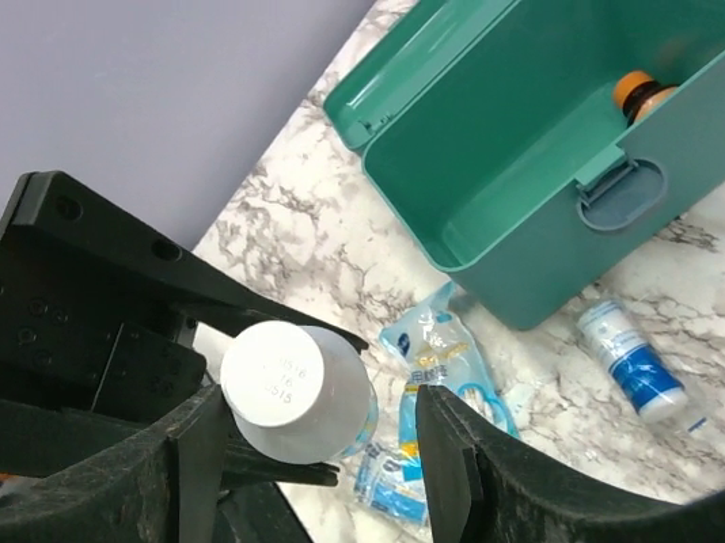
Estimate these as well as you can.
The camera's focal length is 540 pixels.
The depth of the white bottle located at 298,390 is five inches.
